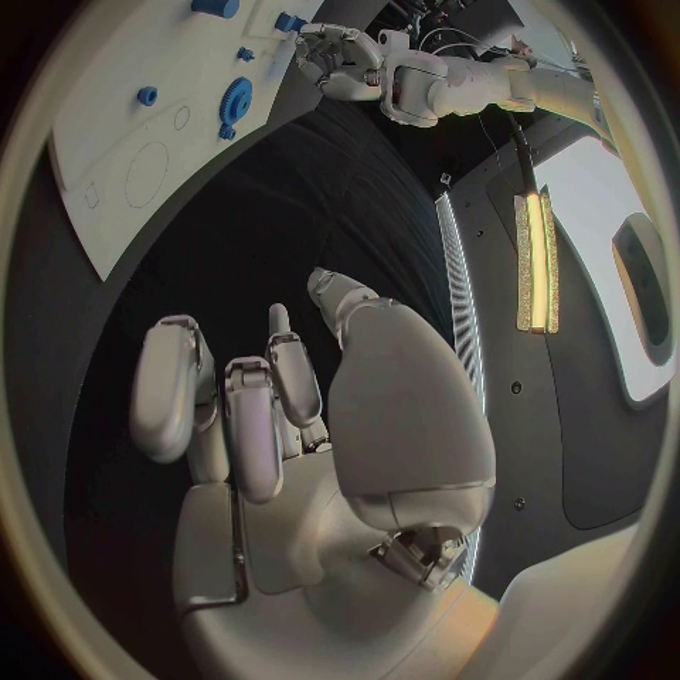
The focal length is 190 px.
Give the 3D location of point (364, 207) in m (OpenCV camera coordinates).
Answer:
(0.202, -0.702, 1.151)

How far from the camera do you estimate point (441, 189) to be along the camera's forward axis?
8.336 ft

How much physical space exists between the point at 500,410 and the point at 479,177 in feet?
8.26

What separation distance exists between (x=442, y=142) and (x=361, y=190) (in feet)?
7.16

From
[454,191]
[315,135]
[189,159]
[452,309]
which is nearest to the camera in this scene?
[189,159]

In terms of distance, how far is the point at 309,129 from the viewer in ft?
3.39

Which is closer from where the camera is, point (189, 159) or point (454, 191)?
point (189, 159)

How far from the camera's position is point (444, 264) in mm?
1848

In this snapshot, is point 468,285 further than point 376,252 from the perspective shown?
Yes

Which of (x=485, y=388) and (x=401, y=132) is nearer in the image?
(x=485, y=388)

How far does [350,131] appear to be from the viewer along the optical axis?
1.43 meters

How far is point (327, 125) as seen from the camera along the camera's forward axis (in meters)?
1.21

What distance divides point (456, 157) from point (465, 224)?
3.428ft

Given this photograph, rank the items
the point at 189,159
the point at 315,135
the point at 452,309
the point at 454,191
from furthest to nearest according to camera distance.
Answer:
the point at 454,191 > the point at 452,309 > the point at 315,135 > the point at 189,159

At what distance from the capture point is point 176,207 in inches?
8.48

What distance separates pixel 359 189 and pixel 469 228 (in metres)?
1.66

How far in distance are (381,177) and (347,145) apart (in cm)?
39.0

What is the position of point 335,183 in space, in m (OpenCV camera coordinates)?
(0.005, -0.767, 1.029)

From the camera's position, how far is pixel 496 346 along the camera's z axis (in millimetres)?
1245

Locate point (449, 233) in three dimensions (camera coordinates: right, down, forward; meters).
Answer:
(1.472, -1.091, 2.046)

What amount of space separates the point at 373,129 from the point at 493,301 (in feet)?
7.06

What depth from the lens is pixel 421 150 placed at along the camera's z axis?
2205 millimetres

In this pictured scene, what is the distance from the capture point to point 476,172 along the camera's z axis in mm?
1932
